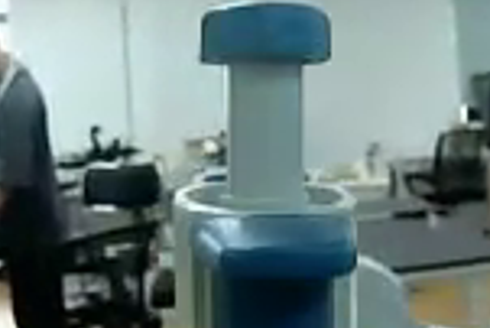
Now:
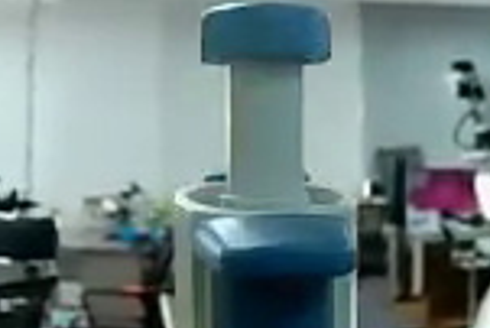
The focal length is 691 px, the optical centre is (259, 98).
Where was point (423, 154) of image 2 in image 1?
out of view
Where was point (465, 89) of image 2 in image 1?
out of view
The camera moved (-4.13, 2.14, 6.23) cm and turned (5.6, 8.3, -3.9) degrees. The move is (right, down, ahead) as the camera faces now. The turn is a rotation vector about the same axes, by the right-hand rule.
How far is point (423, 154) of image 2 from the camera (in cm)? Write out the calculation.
Match in image 1: out of view, so can't triangulate
Depth by eye ≈ 552.1 cm
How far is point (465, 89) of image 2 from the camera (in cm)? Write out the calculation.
Match in image 1: out of view, so can't triangulate
Depth by eye ≈ 234.3 cm
